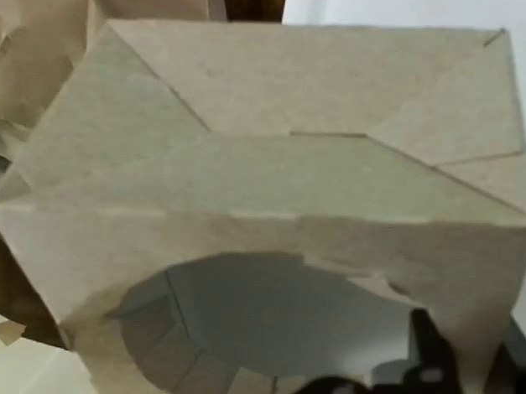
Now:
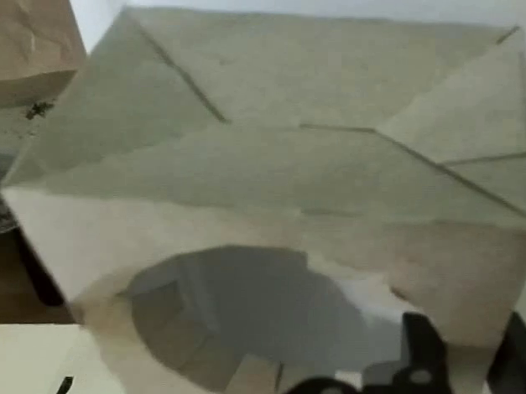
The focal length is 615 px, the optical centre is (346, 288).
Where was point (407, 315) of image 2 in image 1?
moved
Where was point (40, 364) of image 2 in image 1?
out of view
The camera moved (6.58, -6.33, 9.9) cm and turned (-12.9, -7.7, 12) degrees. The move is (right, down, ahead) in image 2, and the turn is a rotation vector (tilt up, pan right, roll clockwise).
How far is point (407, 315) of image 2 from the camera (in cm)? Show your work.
In image 1: it moved, so can't triangulate
Estimated depth ≈ 16.2 cm
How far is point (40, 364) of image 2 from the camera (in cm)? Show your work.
In image 1: out of view, so can't triangulate
Estimated depth ≈ 77.3 cm
